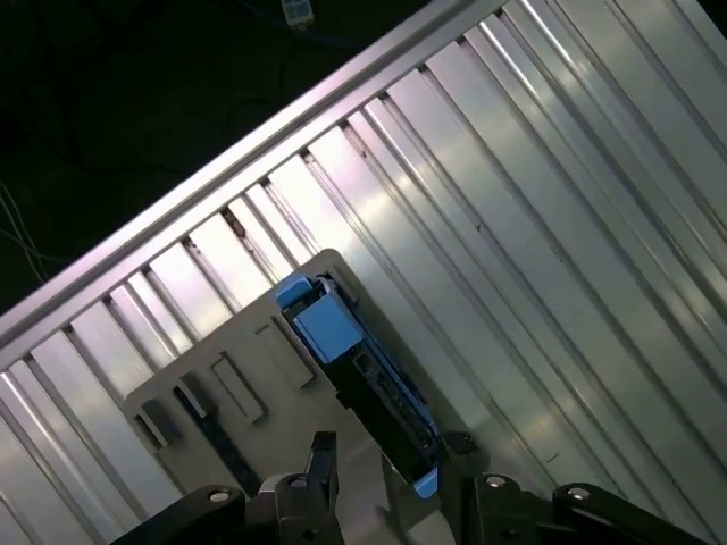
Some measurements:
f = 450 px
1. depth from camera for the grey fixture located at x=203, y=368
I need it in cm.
35.1cm.
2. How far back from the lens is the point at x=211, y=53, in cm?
117.9cm.
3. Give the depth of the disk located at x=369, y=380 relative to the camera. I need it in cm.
20.8cm.
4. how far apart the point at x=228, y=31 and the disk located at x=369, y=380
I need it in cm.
124.7cm.
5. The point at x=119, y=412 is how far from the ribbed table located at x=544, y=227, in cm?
37.7cm.
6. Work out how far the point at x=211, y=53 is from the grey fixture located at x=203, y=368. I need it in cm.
109.3cm.
